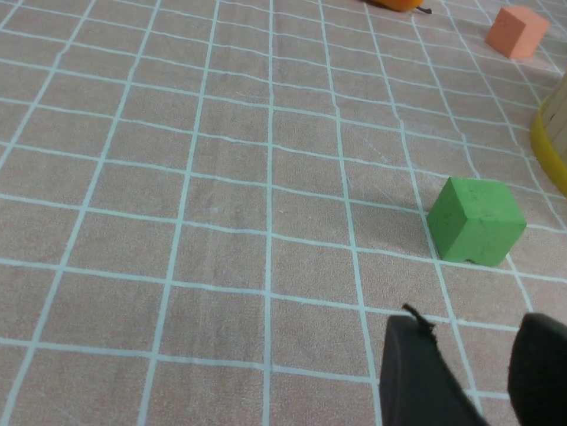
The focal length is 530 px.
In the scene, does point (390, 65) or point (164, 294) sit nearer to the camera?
point (164, 294)

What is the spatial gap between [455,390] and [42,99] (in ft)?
1.06

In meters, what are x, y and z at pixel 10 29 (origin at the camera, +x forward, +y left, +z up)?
(0.383, 0.198, 0.133)

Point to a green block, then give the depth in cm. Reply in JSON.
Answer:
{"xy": [474, 220], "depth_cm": 28.3}

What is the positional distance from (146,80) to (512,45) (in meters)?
0.36

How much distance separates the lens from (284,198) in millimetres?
323

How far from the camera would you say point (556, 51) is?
0.59 m

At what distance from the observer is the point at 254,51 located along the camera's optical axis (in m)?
0.45

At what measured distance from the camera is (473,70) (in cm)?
51.0

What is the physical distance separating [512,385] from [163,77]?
0.33 meters

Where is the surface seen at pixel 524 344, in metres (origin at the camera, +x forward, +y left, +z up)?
(0.113, -0.050, -0.027)

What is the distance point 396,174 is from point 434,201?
3.2 centimetres

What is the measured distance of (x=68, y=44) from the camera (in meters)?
0.39

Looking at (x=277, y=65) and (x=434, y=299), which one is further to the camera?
(x=277, y=65)

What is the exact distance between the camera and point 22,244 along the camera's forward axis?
9.98 inches

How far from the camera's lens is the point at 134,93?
0.36m

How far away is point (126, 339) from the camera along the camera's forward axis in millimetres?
232

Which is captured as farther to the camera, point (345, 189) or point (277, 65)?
point (277, 65)
